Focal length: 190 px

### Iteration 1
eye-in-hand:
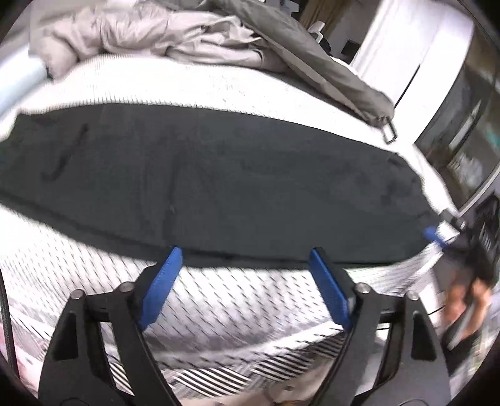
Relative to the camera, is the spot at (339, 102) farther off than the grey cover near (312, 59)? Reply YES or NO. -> YES.
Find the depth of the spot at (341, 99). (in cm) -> About 61.8 centimetres.
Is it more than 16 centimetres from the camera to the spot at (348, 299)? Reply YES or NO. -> NO.
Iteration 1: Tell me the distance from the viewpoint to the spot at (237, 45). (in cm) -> About 55.6 centimetres.
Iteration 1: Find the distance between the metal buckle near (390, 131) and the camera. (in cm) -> About 66.1 centimetres.

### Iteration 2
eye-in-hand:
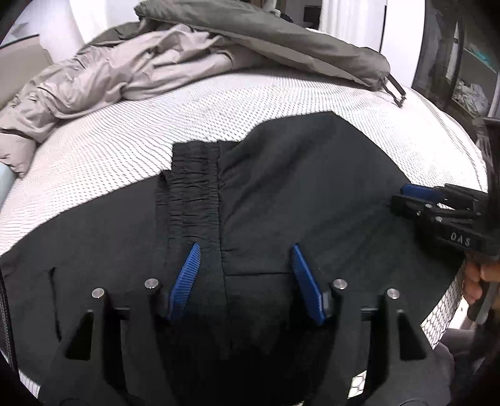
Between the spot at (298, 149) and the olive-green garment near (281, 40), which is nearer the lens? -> The spot at (298, 149).
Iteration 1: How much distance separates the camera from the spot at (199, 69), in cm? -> About 49.0 centimetres.
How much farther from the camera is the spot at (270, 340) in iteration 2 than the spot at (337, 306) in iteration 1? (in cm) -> 2.1 centimetres.
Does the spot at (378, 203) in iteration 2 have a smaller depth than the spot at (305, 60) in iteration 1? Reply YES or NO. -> YES.
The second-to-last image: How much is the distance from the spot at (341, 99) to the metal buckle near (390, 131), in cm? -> About 29.8 centimetres.
